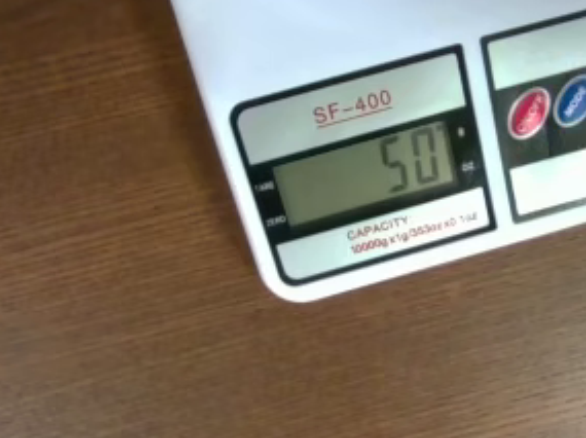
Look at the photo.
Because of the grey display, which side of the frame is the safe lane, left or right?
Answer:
left
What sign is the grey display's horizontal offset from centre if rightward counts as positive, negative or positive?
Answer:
positive
